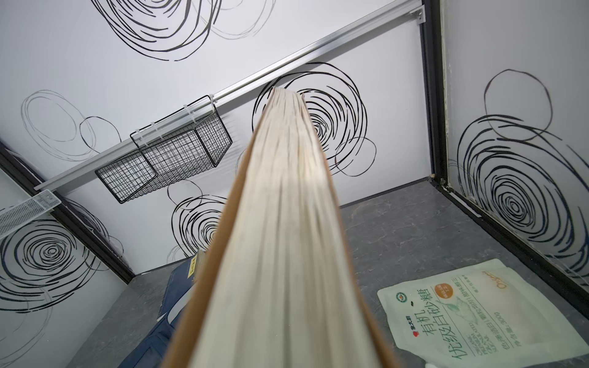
Judging by eye, the surface at x=478, y=256 is 38 cm from the camera.
Comparing the surface at x=503, y=298 and the surface at x=88, y=23, the smaller distance from the camera belongs to the surface at x=503, y=298.
The surface at x=120, y=295 appears at a camera distance of 76 cm.
